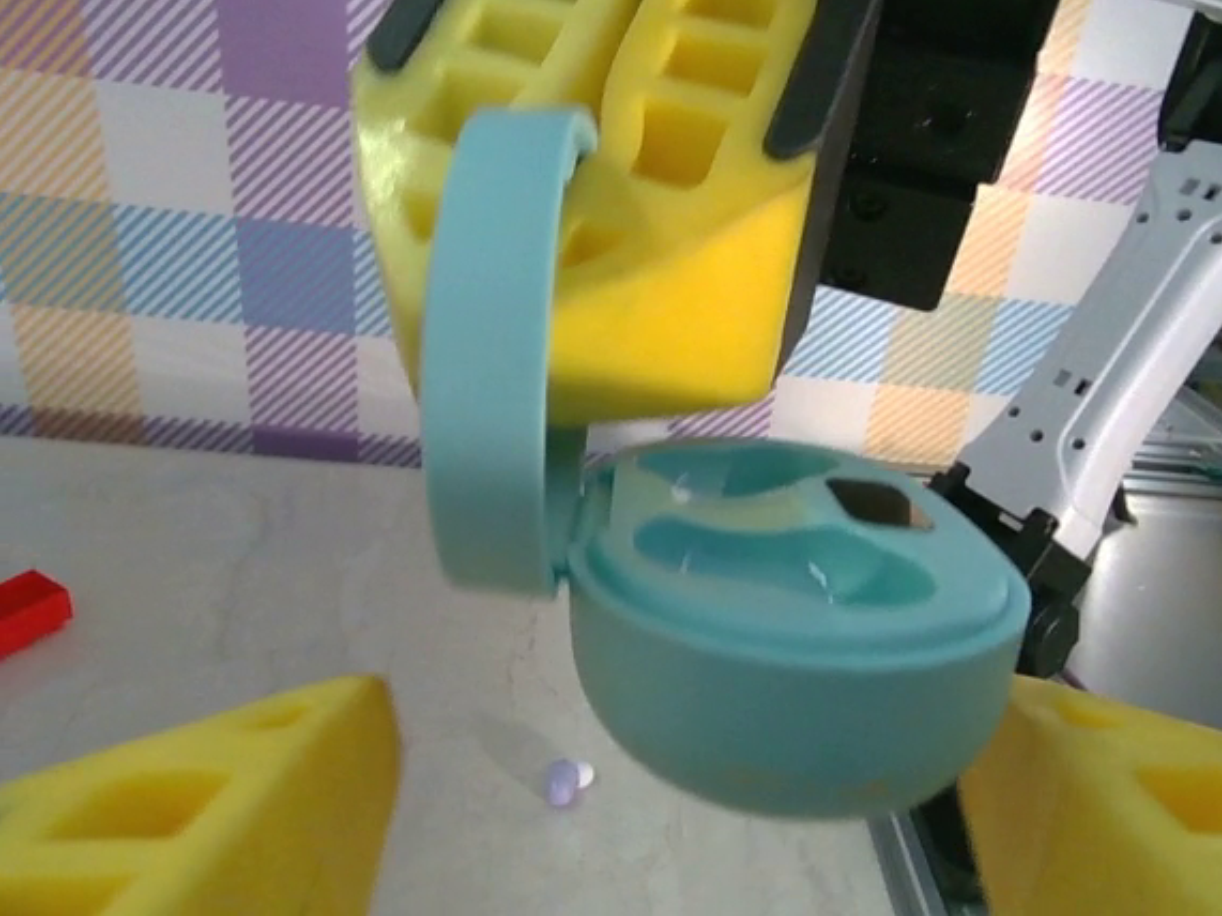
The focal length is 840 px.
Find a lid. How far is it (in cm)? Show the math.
Location: (499, 471)
Opposite edges: (496, 587), (513, 113)
Size in pixels = sqrt((513 - 496)**2 + (587 - 113)**2) = 474 px
True size ~ 4.7 cm
Distance = focal length * true size / size in pixels = 840 * 4.7 / 474 = 8.3 cm
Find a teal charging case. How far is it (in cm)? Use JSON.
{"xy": [846, 596], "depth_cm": 8.5}
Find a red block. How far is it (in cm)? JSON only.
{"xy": [33, 604], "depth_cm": 43.5}
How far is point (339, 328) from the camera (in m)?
0.677
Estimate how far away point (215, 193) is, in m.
0.627
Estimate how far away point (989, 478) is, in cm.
39.4
